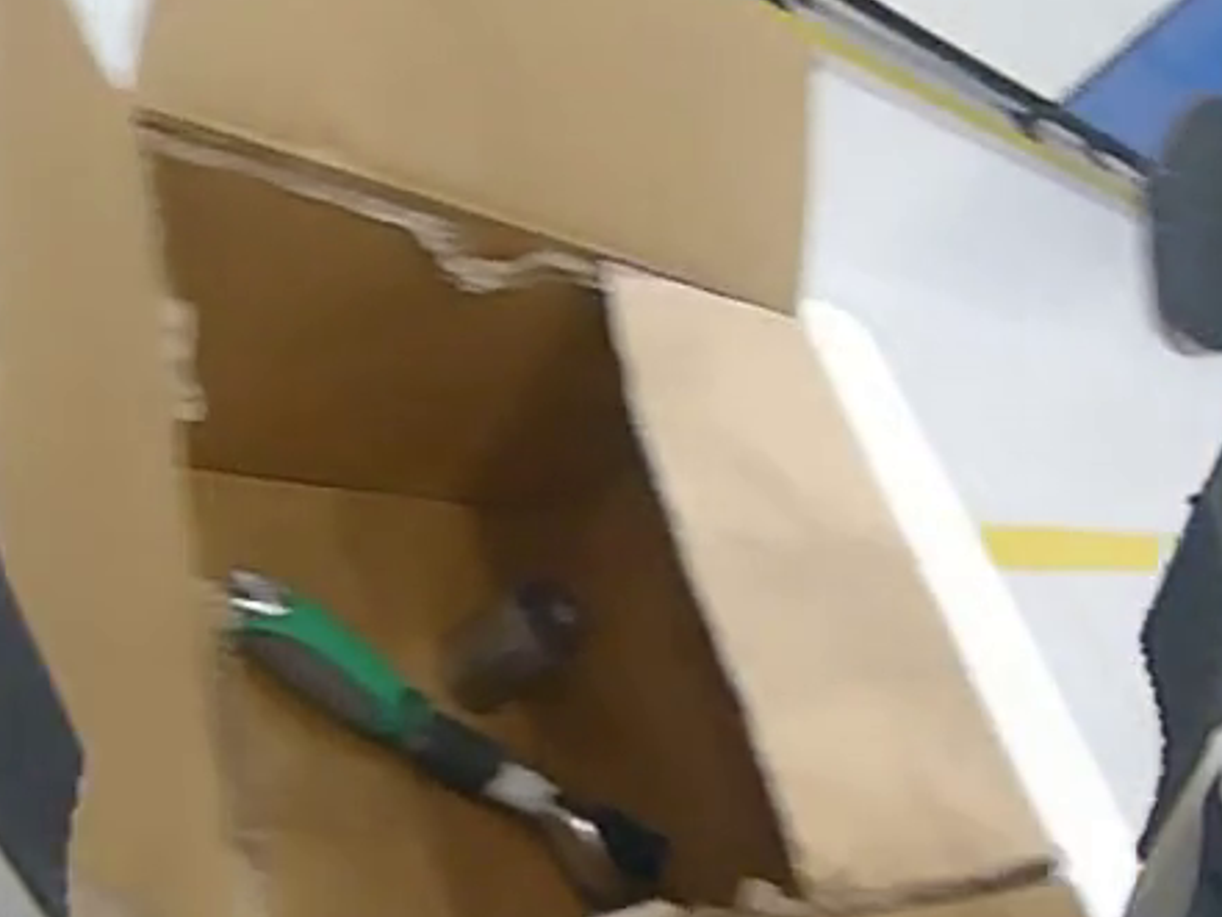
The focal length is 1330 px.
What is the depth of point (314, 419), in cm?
50.9
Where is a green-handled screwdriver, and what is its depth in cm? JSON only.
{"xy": [284, 633], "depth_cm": 46.2}
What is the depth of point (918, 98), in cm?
371.7
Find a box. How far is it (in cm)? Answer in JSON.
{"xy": [408, 289], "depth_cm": 46.1}
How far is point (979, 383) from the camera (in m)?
2.825
